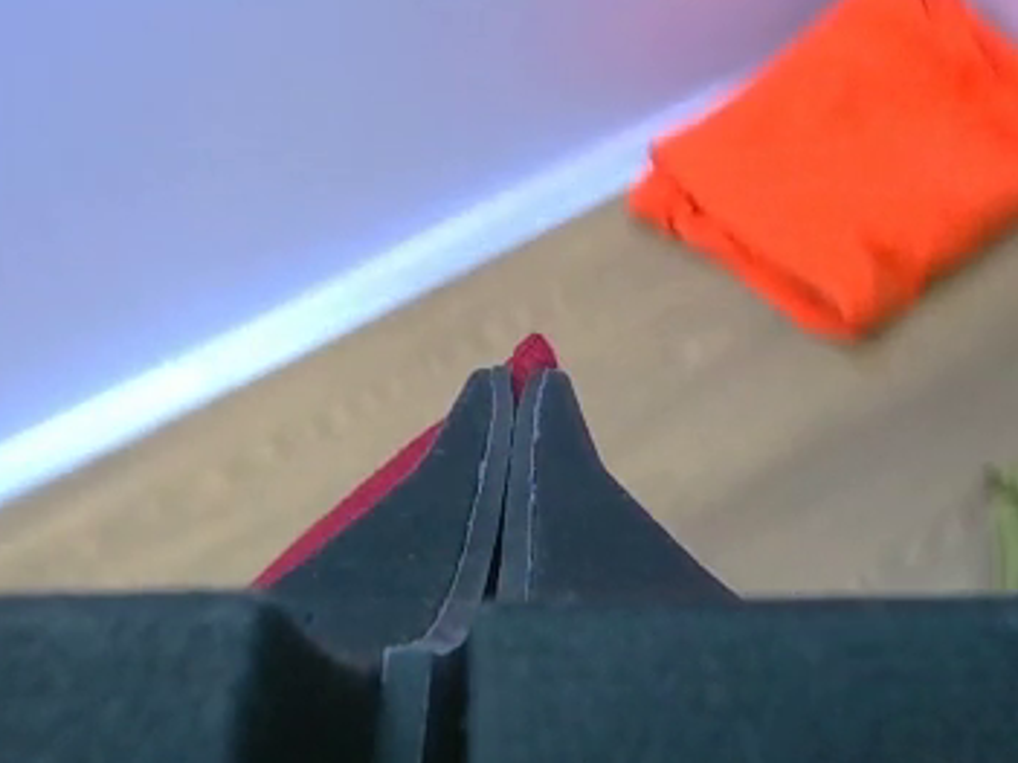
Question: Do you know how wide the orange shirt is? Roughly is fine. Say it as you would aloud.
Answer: twenty-one centimetres

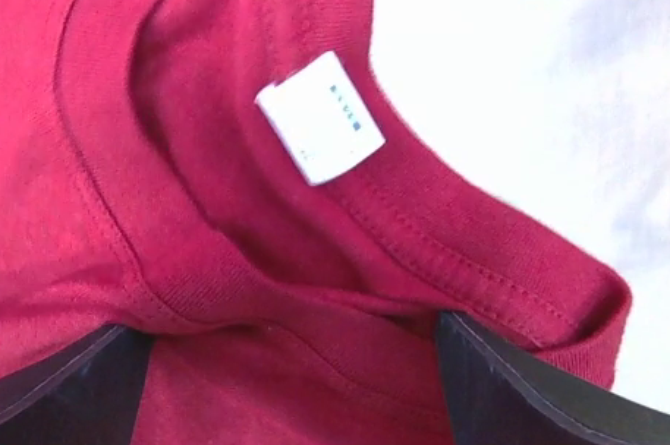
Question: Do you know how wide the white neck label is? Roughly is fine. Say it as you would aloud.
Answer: two centimetres

